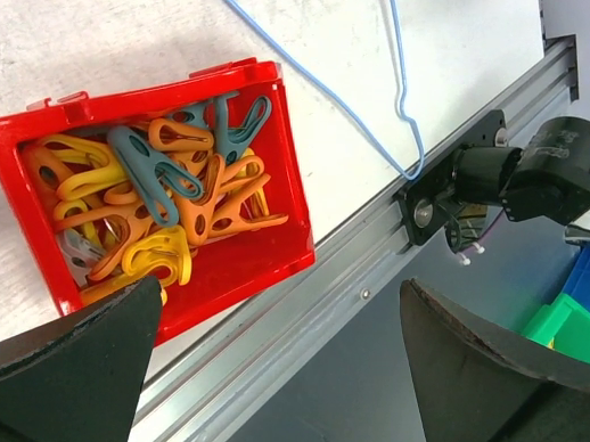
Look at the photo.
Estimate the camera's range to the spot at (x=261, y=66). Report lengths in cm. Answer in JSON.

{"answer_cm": 23.4}

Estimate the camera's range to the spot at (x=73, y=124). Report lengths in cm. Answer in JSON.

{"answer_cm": 18.4}

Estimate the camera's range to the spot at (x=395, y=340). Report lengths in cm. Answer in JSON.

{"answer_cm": 47.4}

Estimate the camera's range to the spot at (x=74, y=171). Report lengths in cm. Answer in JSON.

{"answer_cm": 24.3}

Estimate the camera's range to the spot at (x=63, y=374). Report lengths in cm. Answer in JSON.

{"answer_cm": 8.7}

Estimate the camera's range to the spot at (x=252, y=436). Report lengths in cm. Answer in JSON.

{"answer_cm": 36.9}

